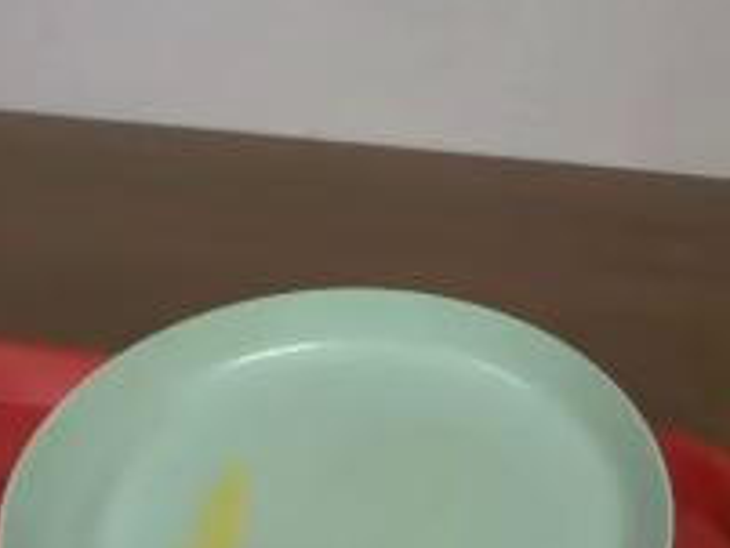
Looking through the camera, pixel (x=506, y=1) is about 22.9 in away.
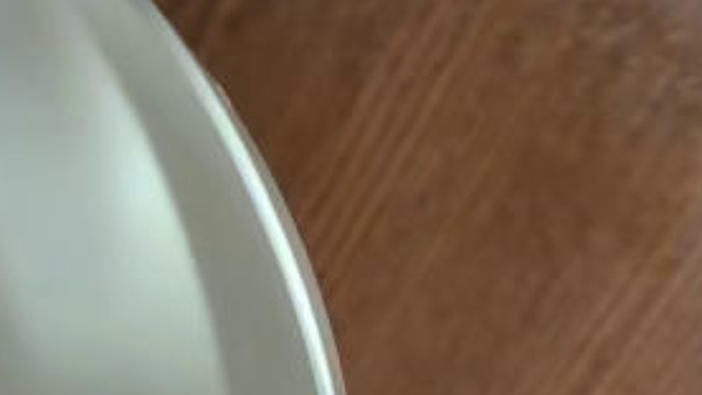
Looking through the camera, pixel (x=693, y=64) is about 4.9 in away.
